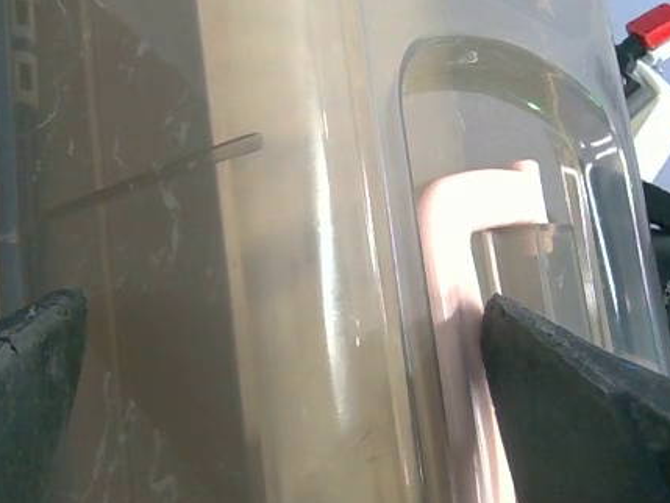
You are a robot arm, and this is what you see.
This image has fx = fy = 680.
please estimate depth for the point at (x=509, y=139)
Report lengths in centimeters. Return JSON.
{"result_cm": 18.1}

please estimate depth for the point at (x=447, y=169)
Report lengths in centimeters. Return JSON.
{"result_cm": 15.7}

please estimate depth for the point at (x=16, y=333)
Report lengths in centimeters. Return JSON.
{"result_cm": 11.2}

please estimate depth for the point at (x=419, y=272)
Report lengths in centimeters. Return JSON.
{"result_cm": 14.0}

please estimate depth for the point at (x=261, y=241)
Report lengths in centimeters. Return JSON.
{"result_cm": 12.5}

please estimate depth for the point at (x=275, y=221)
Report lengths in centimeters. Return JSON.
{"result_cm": 12.5}

